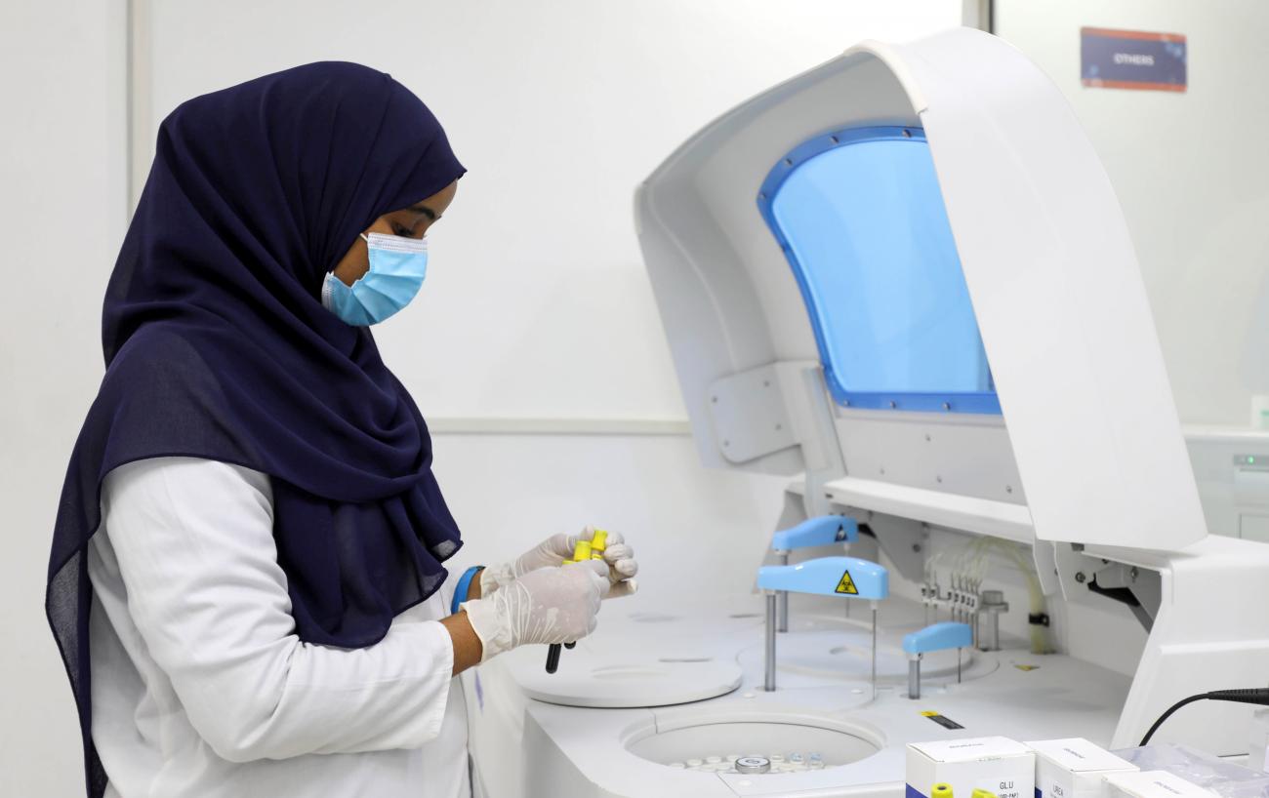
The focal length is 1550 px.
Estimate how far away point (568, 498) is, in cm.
238.0
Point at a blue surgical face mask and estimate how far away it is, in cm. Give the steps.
Location: (380, 281)
Opposite edges: (337, 315), (427, 243)
Size in the image = √((427 - 337)² + (315 - 243)²) = 115 px
Physical size ≈ 11.1 cm
Distance from the camera = focal length · physical size / size in the image = 1550 · 11.1 / 115 = 149.6 cm
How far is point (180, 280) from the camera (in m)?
1.414
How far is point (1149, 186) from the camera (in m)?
2.037
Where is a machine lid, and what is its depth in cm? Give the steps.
Location: (1002, 257)
Opposite edges: (701, 131), (1196, 489)
Size in the image = √((1196 - 701)² + (489 - 131)²) = 611 px
Physical size ≈ 58.3 cm
Distance from the camera = focal length · physical size / size in the image = 1550 · 58.3 / 611 = 147.9 cm
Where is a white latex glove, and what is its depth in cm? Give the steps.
Location: (565, 552)
Opposite edges: (480, 573), (634, 557)
Size in the image = √((634 - 480)² + (573 - 557)²) = 155 px
Physical size ≈ 17.5 cm
Distance from the camera = focal length · physical size / size in the image = 1550 · 17.5 / 155 = 175.0 cm
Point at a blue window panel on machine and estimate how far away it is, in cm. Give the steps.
Location: (880, 271)
Opposite edges: (824, 135), (938, 412)
Size in the image = √((938 - 824)² + (412 - 135)²) = 300 px
Physical size ≈ 37.7 cm
Distance from the camera = focal length · physical size / size in the image = 1550 · 37.7 / 300 = 194.8 cm
